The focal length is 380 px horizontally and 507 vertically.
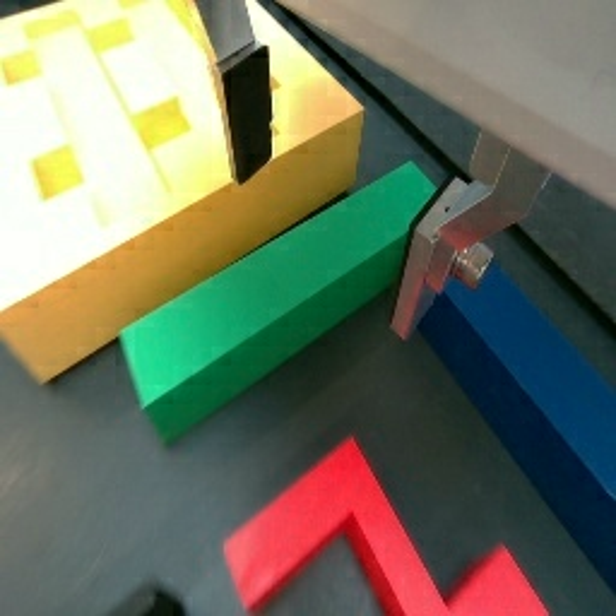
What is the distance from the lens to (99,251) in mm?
189

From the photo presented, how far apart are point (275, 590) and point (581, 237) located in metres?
0.249

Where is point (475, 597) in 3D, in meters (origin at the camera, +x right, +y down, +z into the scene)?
(0.069, 0.086, 0.146)

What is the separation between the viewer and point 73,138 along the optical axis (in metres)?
0.238

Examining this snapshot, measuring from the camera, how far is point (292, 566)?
0.496ft

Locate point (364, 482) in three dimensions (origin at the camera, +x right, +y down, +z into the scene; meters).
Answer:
(0.028, 0.058, 0.165)

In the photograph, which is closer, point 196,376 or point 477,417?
point 196,376

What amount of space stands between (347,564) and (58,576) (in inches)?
5.26

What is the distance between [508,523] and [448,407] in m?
0.051

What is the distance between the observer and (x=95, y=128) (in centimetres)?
24.3

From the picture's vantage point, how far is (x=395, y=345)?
0.762ft

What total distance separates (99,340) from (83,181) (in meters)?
0.077

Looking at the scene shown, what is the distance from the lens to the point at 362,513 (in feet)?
0.522

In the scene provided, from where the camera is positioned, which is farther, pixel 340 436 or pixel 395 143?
pixel 395 143

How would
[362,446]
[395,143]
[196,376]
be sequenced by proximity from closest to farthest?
[196,376], [362,446], [395,143]

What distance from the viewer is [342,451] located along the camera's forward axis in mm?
171

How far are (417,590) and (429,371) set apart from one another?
0.100 m

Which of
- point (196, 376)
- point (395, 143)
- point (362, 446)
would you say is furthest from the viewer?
point (395, 143)

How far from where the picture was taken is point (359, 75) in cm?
36.1

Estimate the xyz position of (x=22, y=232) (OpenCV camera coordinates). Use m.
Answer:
(-0.145, -0.029, 0.193)

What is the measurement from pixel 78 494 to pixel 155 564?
5.0 cm

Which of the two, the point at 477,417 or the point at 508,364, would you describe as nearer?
the point at 508,364

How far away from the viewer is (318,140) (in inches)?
9.41
